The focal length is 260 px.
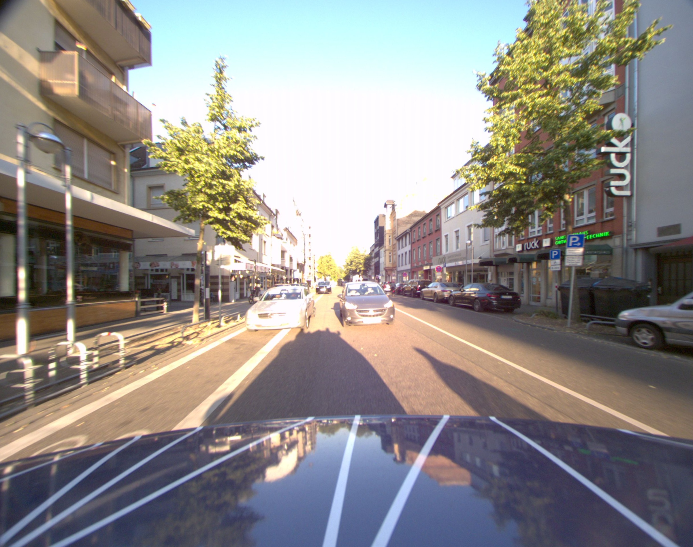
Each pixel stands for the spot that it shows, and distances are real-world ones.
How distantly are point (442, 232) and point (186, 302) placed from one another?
980 inches

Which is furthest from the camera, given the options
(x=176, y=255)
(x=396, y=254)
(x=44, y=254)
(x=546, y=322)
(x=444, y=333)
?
(x=396, y=254)

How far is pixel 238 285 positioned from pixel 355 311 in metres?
18.1

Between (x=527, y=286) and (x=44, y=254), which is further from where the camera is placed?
(x=527, y=286)

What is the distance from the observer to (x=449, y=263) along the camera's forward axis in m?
23.6

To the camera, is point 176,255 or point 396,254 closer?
point 176,255

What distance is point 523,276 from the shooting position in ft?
53.6

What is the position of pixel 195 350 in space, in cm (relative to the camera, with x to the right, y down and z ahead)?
(-378, 197, 675)

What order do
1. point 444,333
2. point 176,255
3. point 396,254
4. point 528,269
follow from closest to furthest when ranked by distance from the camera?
point 444,333
point 528,269
point 176,255
point 396,254

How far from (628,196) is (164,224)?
1780 cm

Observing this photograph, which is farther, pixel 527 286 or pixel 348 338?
pixel 527 286

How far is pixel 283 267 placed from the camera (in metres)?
42.4

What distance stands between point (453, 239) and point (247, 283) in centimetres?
2030

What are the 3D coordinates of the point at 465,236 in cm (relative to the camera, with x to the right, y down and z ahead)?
(1072, -331, 2308)

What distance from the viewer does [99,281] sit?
2282 centimetres

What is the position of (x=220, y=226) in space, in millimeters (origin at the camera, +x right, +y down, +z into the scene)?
(-4291, -1602, 9280)

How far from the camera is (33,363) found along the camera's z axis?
18.4ft

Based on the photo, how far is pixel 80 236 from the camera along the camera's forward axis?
9380 mm

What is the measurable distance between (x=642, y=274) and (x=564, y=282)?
142 inches

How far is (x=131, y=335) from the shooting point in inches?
336

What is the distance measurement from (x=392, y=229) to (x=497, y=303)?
145 ft

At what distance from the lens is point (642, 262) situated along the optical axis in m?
9.32

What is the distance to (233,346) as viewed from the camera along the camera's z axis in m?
7.06
